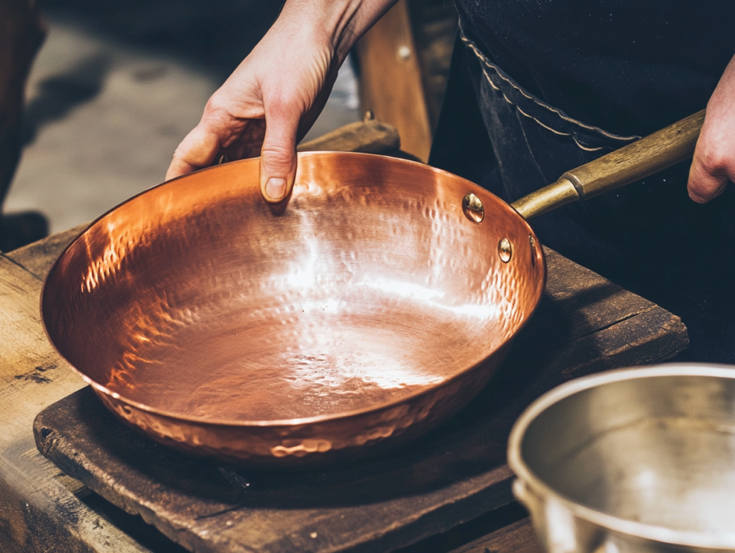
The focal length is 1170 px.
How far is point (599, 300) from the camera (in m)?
0.723
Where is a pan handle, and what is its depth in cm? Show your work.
Location: (616, 168)
Opposite edges: (518, 212), (703, 121)
Size in pixels = sqrt((703 - 518)^2 + (212 - 121)^2) = 206 px
Actual size: about 11.8 cm
Distance = focal length * actual size / size in pixels = 1170 * 11.8 / 206 = 67.0 cm
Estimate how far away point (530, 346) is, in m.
0.681
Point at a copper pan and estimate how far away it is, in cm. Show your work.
Location: (309, 298)
Opposite edges: (62, 354), (690, 153)
Size in pixels = sqrt((690 - 62)^2 + (354 - 153)^2) = 659 px
Actual size: about 40.2 cm
Distance = focal length * actual size / size in pixels = 1170 * 40.2 / 659 = 71.4 cm
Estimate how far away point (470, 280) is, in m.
0.729
